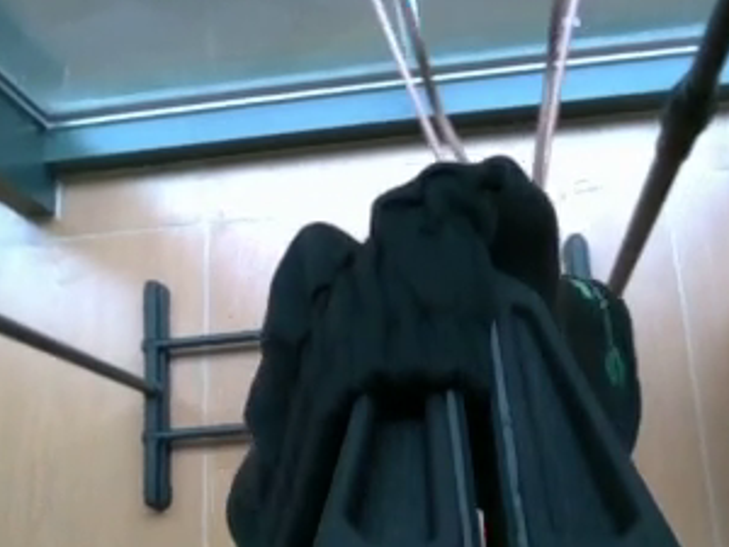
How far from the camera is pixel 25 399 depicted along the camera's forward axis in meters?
1.48

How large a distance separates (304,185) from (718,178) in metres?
0.75

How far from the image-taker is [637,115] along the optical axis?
144.1 cm

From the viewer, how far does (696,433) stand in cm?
123.6

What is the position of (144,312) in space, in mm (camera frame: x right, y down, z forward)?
(-397, 73, 1441)

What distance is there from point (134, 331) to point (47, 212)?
30.7cm

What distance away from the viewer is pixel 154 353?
1410 mm

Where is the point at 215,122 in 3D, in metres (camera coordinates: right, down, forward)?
(-0.280, -0.281, 1.521)

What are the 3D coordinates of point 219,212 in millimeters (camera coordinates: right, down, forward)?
(-272, -112, 1516)

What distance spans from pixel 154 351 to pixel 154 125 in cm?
44.2

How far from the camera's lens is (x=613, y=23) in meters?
1.38

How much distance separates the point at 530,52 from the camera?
4.696ft

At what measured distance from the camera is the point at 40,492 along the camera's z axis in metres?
1.41

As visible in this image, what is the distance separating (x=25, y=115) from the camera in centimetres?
150.7

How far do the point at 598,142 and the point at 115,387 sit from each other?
3.256 feet

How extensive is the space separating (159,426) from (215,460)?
11.5cm

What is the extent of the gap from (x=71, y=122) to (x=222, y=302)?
475mm

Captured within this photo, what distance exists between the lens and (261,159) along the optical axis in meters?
1.54
